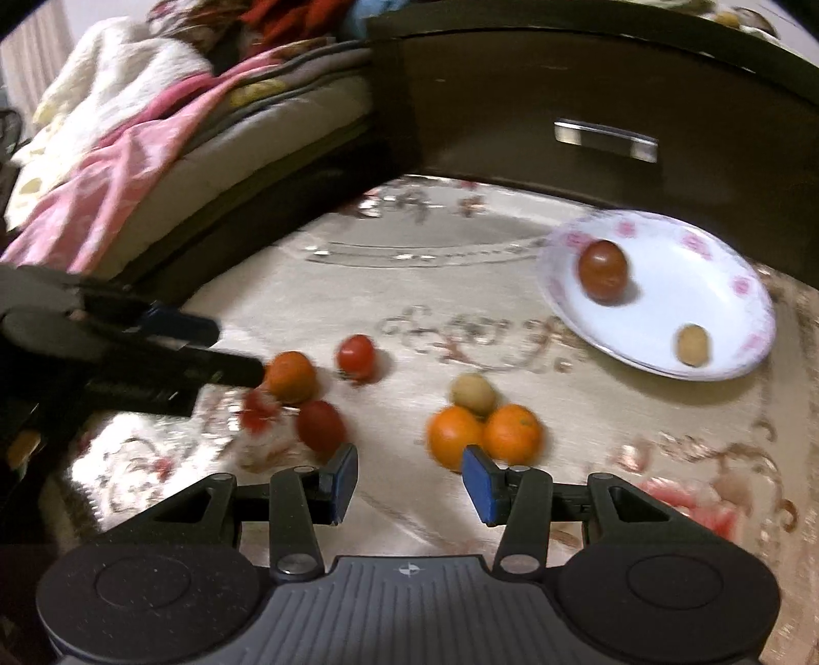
Jaw opening for the red tomato at (357, 352)?
2.5 cm
Taking depth into account, what's the distance between the red fruit at (320, 425) and the red tomato at (357, 352)?
5.3 cm
I want to know how far the pale yellow fruit at (470, 391) is from the camera.
20.1 cm
How far into the scene is the red tomato at (357, 352), counting from the camera?
23.3 cm
